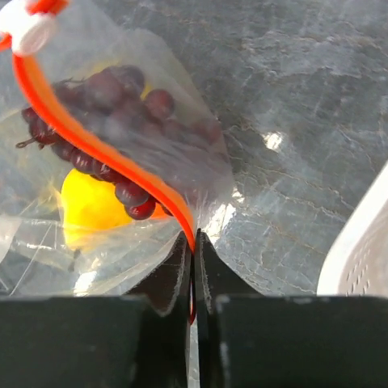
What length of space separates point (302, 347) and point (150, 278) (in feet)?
0.208

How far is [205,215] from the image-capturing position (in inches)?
11.45

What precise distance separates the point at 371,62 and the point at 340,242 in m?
0.140

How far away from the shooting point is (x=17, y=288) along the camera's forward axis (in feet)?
1.404

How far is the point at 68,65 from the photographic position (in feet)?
1.171

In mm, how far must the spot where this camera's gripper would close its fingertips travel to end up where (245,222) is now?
135

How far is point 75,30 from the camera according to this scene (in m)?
0.350

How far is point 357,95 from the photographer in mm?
223

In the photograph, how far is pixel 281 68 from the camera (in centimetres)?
24.8

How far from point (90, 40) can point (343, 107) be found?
0.271m

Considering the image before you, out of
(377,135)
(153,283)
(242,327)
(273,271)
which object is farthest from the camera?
(273,271)

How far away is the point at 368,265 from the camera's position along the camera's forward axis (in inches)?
8.50

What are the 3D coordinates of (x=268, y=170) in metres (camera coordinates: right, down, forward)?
(0.062, -0.020, 0.261)

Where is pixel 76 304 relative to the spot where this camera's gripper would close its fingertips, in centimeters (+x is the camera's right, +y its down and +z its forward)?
(-1.3, -0.9, -11.4)

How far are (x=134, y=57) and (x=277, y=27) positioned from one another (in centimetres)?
14.5

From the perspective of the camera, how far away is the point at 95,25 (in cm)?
34.0

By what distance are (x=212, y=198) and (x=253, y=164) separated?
0.048 metres

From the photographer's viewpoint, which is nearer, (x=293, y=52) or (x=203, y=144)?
(x=293, y=52)

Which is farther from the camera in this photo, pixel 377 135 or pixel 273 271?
pixel 273 271

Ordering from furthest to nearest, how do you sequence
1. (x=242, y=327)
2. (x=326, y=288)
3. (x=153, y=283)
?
(x=326, y=288), (x=153, y=283), (x=242, y=327)

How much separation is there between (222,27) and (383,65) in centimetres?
13.1

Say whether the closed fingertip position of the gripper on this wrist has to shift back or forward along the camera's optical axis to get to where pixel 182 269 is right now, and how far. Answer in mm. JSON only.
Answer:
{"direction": "back", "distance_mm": 51}

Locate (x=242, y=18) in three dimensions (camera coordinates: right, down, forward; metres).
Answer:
(0.040, -0.146, 0.260)

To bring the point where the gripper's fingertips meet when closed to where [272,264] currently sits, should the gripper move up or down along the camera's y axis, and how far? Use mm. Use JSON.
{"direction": "down", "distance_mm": 39}

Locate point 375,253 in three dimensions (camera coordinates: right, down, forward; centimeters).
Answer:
(12.6, 4.1, 21.6)

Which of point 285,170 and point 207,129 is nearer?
point 285,170

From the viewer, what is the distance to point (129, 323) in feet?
0.109
